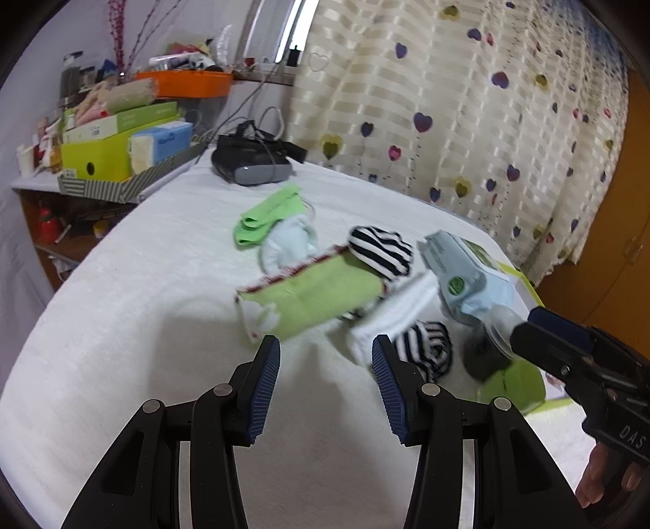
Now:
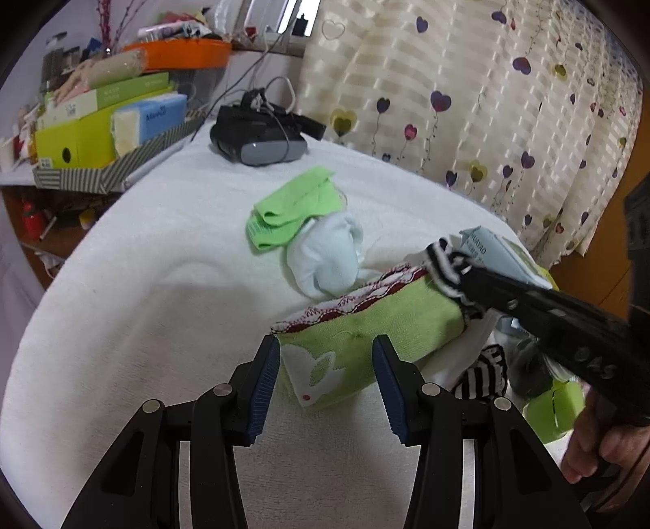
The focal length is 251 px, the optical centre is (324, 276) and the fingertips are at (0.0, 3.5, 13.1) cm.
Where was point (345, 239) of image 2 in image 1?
[297, 233]
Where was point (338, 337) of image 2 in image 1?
[280, 295]
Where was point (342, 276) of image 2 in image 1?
[295, 260]
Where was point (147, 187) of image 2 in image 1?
[157, 200]
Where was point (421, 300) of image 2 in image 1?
[343, 269]
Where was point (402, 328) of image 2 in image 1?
[327, 289]
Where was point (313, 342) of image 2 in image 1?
[263, 298]
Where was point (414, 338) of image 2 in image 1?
[337, 297]
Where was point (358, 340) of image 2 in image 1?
[294, 297]
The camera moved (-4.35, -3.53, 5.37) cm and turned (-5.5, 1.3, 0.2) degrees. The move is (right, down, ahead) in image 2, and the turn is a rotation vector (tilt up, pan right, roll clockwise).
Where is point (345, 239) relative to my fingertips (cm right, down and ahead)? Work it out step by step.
Match in image 1: (297, 233)
Lens distortion: small
Corrected for the turn = (297, 233) rotated by (5.5, -1.3, -0.2) degrees = (290, 208)
Shift in x = 290 - 345 = -55 px
Pixels from centre = 290 - 324 = -34 px
Depth = (focal length * move right - pixels from centre * move ahead) / shift = (251 * (-4.35) - (-34) * 5.37) / (-55) = (-1091.85 - (-182.58)) / (-55) = -909.27 / (-55) = 16.5 cm
Right of the camera = (x - centre x) * depth / focal length = (345 - 324) * 16.5 / 251 = 1.4 cm
Down from the camera = (y - centre y) * depth / focal length = (239 - 276) * 16.5 / 251 = -2.4 cm
Offset = (right, down, depth) - fingertips = (1.4, -2.4, 16.5) - (0.0, 3.5, 13.1) = (1.4, -5.9, 3.4) cm
Between the fingers? no
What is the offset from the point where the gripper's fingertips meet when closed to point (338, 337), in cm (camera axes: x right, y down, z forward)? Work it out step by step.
Match in image 1: (280, 295)
Lens distortion: small
Corrected for the turn = (280, 295) rotated by (5.5, -1.3, -0.2) degrees = (274, 271)
Shift in y = 271 - 337 = -66 px
Pixels from centre = 271 - 276 = -5 px
Depth = (focal length * move down - pixels from centre * move ahead) / shift = (251 * (-3.53) - (-5) * 5.37) / (-66) = (-886.03 - (-26.85)) / (-66) = -859.18 / (-66) = 13.0 cm
Right of the camera = (x - centre x) * depth / focal length = (338 - 324) * 13.0 / 251 = 0.7 cm
Down from the camera = (y - centre y) * depth / focal length = (337 - 276) * 13.0 / 251 = 3.2 cm
Offset = (right, down, depth) - fingertips = (0.7, 3.2, 13.0) - (0.0, 3.5, 13.1) = (0.7, -0.3, -0.1) cm
Between the fingers? yes
